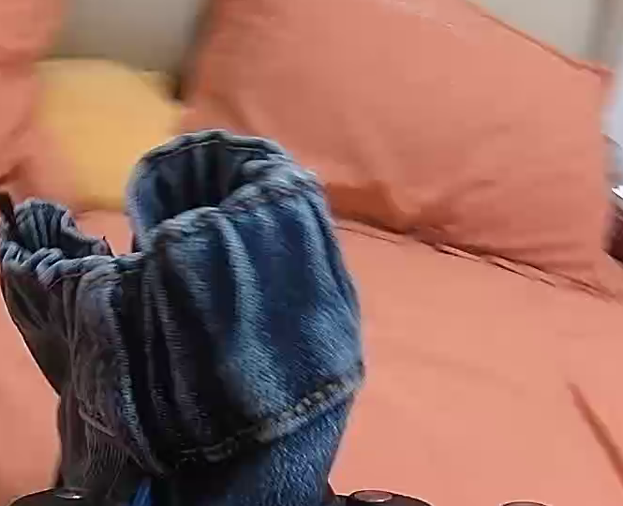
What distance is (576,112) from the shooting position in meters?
0.949

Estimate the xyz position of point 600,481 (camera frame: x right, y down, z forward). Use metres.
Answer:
(0.268, 0.201, 0.576)

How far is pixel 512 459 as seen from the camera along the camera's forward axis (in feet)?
1.829

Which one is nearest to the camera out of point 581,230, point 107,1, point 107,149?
point 107,149

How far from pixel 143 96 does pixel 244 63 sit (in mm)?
119

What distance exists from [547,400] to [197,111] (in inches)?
19.06

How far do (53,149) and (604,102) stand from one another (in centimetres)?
83.0

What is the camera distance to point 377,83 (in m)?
0.787

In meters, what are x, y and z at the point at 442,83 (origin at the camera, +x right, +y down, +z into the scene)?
(0.161, -0.204, 0.824)

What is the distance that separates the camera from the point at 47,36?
642mm

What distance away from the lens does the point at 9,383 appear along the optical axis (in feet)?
1.411

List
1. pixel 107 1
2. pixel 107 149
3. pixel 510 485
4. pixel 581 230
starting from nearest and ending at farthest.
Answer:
pixel 510 485
pixel 107 149
pixel 107 1
pixel 581 230

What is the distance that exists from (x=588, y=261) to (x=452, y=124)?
29.8cm

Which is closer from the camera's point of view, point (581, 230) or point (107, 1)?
point (107, 1)

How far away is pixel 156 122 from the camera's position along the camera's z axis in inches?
28.88

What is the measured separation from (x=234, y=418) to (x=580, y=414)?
625 millimetres

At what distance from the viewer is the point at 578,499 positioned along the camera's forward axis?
0.542 metres

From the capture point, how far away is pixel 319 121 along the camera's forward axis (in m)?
0.771

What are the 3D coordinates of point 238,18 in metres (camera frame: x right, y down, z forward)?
(-0.081, -0.277, 0.791)

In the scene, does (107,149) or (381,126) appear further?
(381,126)

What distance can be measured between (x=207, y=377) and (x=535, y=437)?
552 millimetres

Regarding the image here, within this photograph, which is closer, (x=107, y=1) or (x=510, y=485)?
(x=510, y=485)

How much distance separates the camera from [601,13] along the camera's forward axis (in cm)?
116.3
